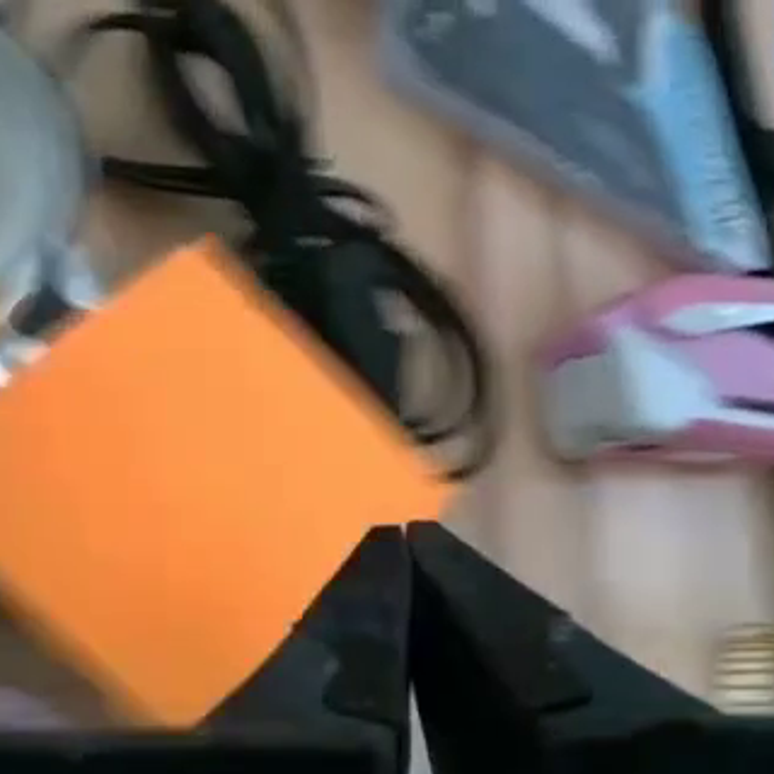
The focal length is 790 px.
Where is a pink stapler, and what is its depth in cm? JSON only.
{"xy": [673, 388], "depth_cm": 24.0}
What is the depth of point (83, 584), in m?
0.123
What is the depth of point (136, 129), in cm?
18.4
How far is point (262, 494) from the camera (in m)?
0.138
